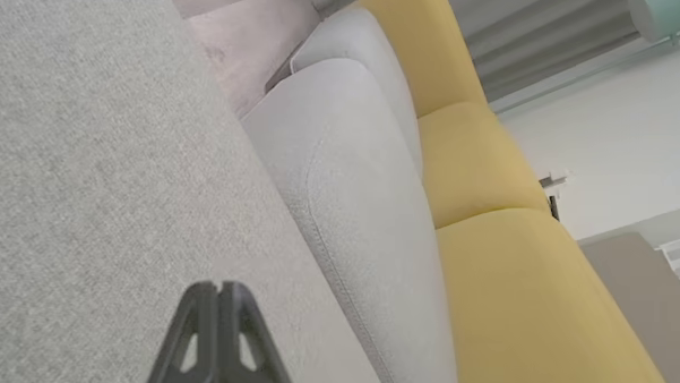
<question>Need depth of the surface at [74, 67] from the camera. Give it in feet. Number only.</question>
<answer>0.7</answer>
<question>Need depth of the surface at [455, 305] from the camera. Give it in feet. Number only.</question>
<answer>4.5</answer>
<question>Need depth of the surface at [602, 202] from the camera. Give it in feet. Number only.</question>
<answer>7.1</answer>
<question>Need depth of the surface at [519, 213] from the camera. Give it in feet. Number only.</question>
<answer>5.5</answer>
